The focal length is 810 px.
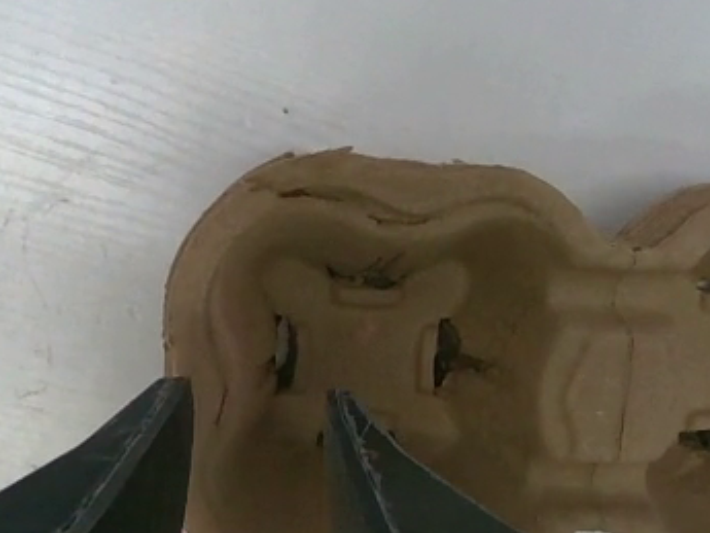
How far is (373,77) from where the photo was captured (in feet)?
0.80

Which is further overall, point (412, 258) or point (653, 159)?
point (653, 159)

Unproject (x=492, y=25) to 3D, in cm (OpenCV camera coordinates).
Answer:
(4.1, -7.2, 24.9)

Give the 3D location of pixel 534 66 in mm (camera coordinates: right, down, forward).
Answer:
(53, -60, 253)

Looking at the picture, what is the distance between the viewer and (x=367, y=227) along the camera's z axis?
0.614 feet

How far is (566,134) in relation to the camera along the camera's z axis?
0.26 meters

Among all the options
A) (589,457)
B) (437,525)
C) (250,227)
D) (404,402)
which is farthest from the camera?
(404,402)

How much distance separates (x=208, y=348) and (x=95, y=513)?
0.10m

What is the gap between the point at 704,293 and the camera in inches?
9.08

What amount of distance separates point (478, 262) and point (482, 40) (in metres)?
0.07

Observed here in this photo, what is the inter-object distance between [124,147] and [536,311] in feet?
0.41

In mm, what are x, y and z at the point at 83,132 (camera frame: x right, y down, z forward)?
(-79, -39, 232)

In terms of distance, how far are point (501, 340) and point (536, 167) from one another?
2.42 inches

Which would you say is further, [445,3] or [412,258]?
[445,3]

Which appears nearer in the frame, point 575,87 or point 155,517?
point 155,517

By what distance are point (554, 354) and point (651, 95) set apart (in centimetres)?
9.8

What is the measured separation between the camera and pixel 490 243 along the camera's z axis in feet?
0.67

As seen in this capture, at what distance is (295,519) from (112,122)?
0.12 m

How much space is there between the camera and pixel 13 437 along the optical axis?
0.778 feet

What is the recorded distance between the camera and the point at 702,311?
9.01 inches

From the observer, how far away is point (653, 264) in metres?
0.20

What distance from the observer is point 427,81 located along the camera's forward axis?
24.8 cm

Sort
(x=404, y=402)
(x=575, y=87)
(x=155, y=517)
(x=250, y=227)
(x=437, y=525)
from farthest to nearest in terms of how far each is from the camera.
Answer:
(x=575, y=87)
(x=404, y=402)
(x=250, y=227)
(x=155, y=517)
(x=437, y=525)
